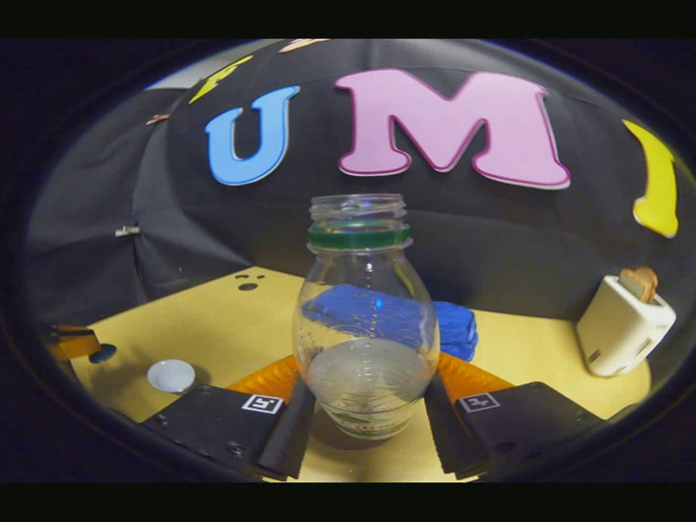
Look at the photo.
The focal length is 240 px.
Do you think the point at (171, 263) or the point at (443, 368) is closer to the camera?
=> The point at (443, 368)
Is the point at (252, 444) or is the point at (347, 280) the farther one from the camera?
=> The point at (347, 280)
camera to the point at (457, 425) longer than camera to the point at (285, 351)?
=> No
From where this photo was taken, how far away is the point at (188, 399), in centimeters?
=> 6.3 cm
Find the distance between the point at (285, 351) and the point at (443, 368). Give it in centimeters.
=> 30.6 cm
